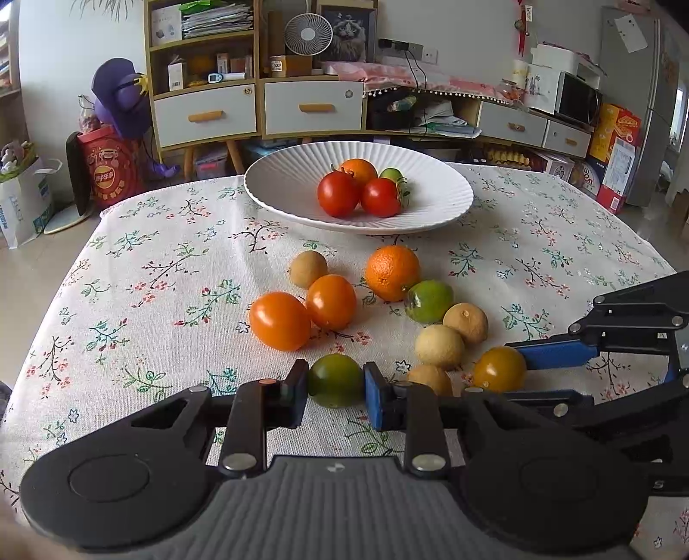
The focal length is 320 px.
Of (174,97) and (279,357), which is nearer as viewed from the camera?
(279,357)

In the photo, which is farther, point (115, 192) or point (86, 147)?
point (115, 192)

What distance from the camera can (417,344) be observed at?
0.169m

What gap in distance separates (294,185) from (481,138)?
4.195 feet

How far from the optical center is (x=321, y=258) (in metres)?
0.214

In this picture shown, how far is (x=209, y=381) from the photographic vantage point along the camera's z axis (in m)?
0.158

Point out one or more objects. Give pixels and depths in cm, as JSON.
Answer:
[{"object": "dark green tomato", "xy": [335, 381], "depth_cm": 14.3}, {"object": "table", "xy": [128, 267], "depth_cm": 23.2}]

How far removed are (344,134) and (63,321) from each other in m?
1.157

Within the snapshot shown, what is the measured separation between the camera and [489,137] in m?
1.193

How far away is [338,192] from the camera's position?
0.256m

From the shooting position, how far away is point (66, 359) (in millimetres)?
158

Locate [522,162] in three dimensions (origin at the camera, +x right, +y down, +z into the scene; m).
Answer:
(0.969, -0.684, 1.352)

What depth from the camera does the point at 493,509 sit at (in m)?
0.040

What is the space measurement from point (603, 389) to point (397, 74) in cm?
122.2

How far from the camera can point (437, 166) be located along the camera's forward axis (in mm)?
306

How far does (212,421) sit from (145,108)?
4.042 ft

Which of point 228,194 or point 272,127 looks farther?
point 272,127

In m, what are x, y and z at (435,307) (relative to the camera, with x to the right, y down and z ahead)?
(0.059, 0.007, 0.184)
